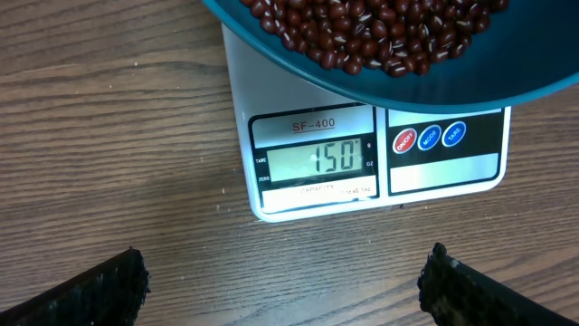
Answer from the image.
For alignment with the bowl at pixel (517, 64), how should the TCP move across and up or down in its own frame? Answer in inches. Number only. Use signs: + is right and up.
[+3.1, +2.3]
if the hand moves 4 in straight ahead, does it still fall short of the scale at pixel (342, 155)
no
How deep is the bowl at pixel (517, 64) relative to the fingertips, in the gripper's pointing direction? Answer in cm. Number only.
3.4
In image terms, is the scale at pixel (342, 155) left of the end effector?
no
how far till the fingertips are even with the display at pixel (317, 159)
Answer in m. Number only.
0.076
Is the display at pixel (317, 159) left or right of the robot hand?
right
